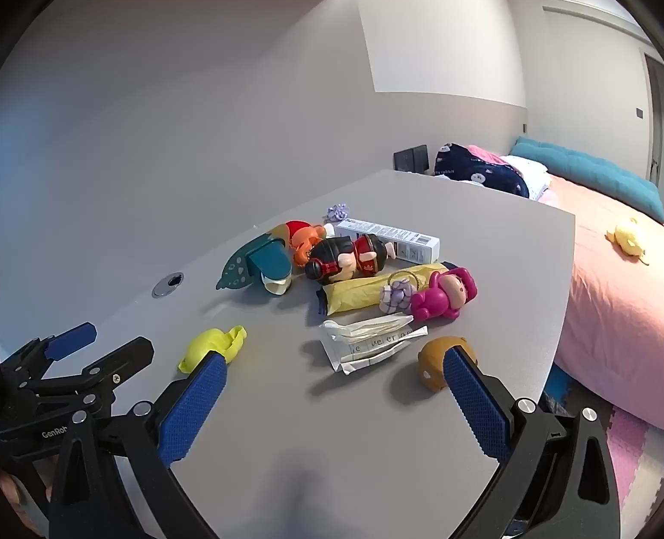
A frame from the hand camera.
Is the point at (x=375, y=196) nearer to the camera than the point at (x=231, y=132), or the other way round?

The point at (x=231, y=132)

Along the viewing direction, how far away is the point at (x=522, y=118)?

1660 millimetres

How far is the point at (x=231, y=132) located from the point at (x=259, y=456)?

459 millimetres

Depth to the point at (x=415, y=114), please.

680 millimetres

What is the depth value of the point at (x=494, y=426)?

60 millimetres

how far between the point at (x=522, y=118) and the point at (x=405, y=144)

2084 millimetres

